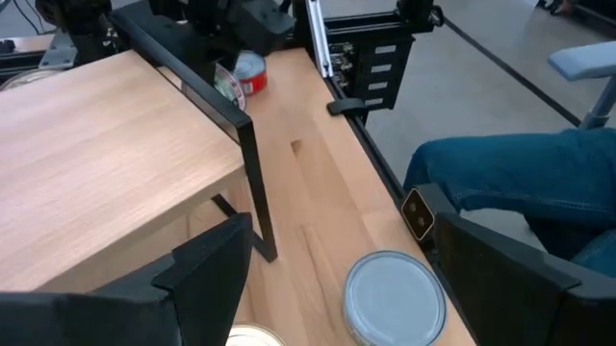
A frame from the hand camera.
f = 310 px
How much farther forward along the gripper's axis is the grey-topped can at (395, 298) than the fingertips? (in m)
0.117 m
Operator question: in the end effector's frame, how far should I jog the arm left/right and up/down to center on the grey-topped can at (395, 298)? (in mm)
right: 61 mm; down: 133 mm
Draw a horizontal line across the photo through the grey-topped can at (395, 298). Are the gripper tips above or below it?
above
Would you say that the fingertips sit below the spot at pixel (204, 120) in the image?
yes
